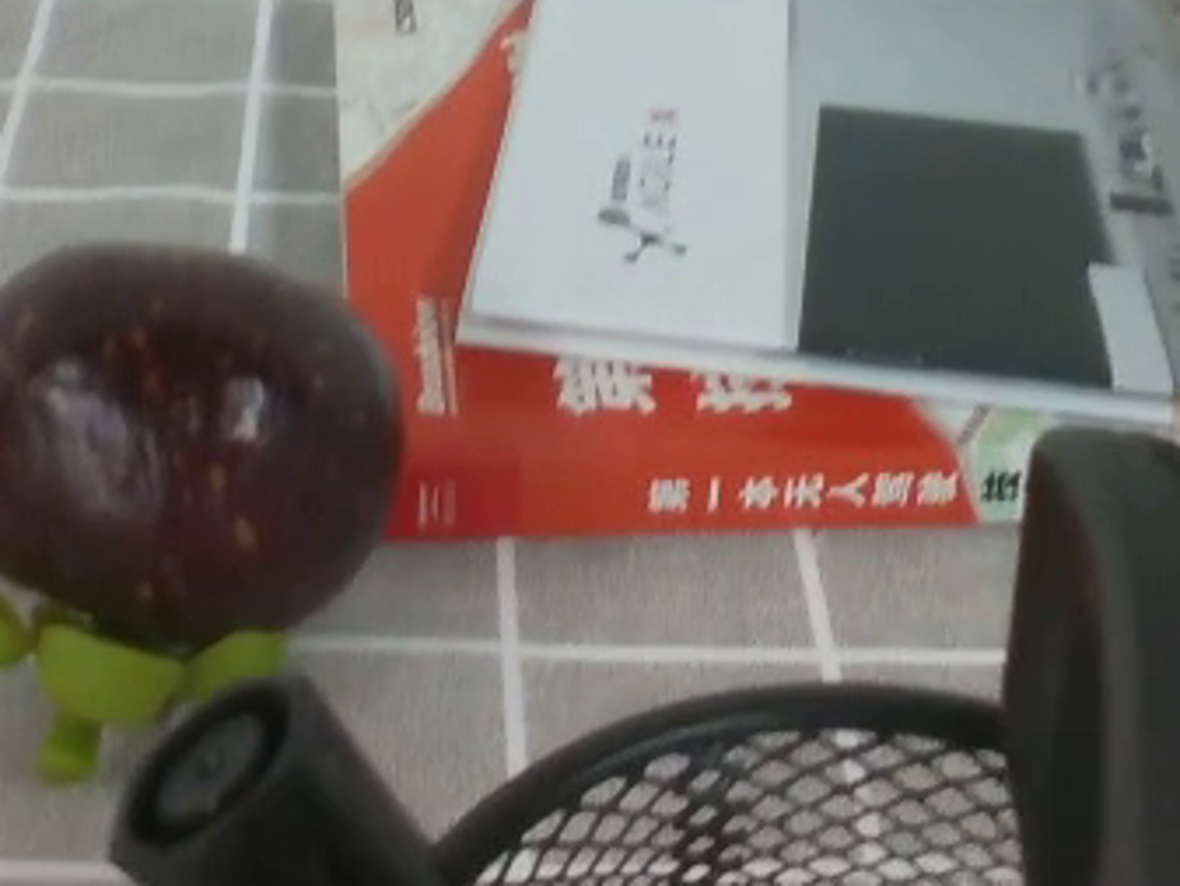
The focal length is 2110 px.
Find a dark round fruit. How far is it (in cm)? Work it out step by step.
Position in the image: (169, 450)
Opposite edges: (143, 727), (185, 249)
Size in the image = √((185 − 143)² + (727 − 249)²) = 480 px
True size ≈ 7.0 cm
Distance from the camera = focal length × true size ÷ size in the image = 2110 × 7.0 ÷ 480 = 30.8 cm
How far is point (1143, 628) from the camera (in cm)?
8.9
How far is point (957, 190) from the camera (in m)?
0.401
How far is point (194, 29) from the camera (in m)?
0.485
